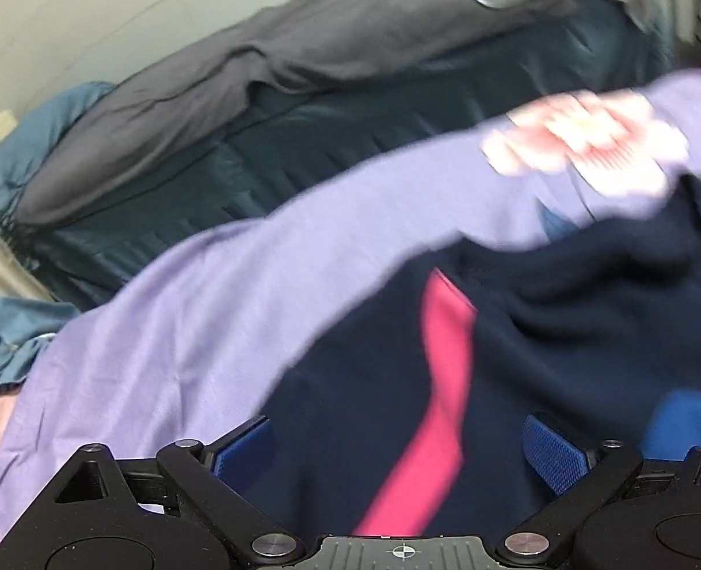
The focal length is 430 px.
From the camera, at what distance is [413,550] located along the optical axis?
5.7 centimetres

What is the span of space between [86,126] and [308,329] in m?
1.132

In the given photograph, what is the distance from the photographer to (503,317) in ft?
0.590

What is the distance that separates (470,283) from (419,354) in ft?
0.134

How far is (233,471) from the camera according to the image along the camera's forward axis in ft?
0.348

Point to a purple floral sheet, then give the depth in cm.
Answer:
(267, 294), 25.3 cm

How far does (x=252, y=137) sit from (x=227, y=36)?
1.652ft

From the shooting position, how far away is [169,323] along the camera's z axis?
26.2cm

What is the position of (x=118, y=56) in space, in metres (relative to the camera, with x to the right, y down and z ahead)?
(-0.861, -0.833, 1.229)

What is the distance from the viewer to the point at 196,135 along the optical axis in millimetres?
681

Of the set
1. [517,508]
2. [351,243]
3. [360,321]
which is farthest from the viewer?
[351,243]

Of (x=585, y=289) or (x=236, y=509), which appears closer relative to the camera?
(x=236, y=509)

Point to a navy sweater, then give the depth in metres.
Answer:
(583,339), 0.167 metres

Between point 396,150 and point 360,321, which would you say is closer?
point 360,321

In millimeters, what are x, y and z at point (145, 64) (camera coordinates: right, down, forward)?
(-745, -788, 1258)

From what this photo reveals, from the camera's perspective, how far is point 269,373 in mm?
218

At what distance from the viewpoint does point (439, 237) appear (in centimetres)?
24.4

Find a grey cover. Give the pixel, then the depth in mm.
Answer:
(325, 50), 578 mm

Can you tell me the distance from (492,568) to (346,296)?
0.623 feet

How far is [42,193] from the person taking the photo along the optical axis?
0.820 metres
